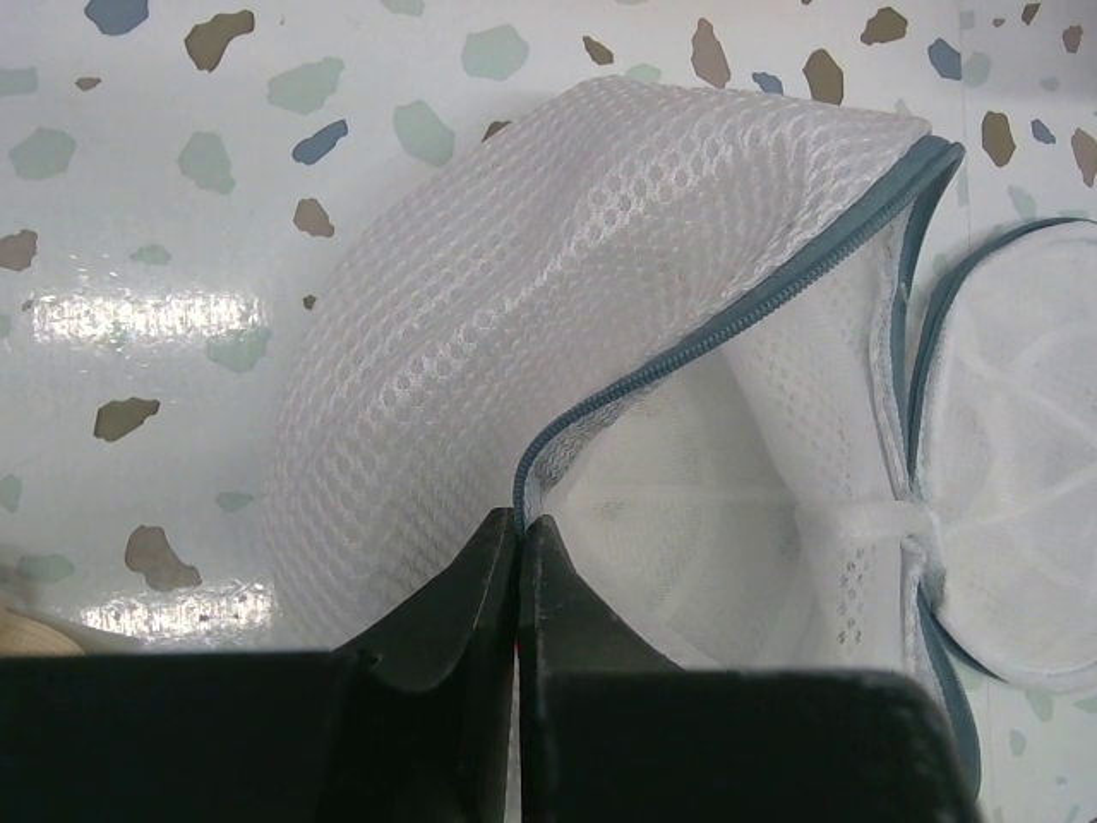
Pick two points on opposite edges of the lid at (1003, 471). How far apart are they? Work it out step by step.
True span ≈ 15.1 cm
Opposite edges: (1003, 237), (1003, 678)
Apparent span = 678 - 237 = 441 px
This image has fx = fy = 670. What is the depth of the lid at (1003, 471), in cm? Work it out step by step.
Distance = focal length × true span / apparent span = 670 × 15.1 / 441 = 22.9 cm
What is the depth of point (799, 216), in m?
0.14
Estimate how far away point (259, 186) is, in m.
0.17
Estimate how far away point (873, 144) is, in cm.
13.4
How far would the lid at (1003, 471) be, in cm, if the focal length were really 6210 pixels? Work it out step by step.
Distance = focal length × true span / apparent span = 6210 × 15.1 / 441 = 212.6 cm
